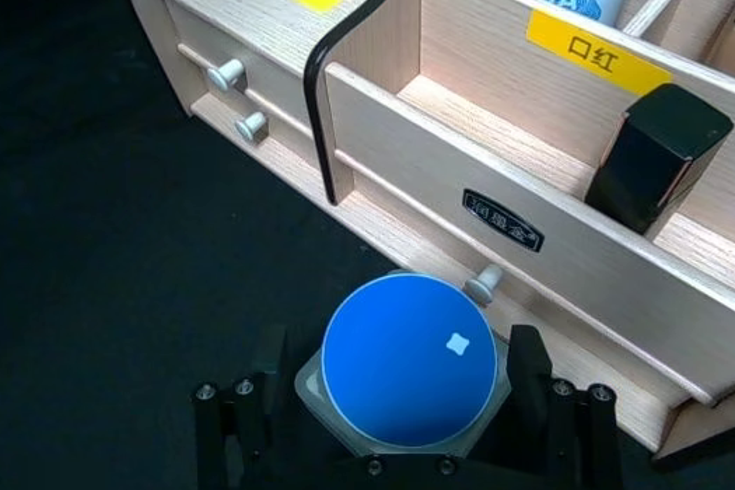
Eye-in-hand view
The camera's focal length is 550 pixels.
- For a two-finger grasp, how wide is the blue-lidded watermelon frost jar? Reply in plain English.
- I'd say 2.1 inches.
